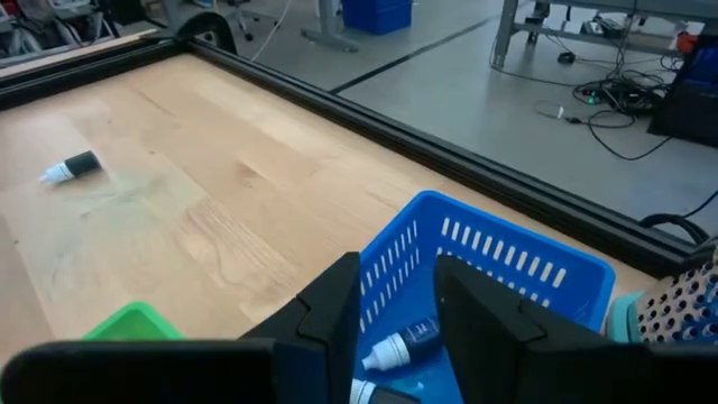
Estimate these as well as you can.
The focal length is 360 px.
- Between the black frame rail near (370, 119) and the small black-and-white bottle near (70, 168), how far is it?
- 0.30 m
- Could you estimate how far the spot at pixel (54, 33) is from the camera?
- 1.71 m
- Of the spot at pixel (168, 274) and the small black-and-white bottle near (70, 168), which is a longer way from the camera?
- the small black-and-white bottle near (70, 168)
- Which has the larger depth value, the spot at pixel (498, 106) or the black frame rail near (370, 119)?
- the spot at pixel (498, 106)
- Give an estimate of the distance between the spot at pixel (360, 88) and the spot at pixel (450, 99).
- 0.59 m
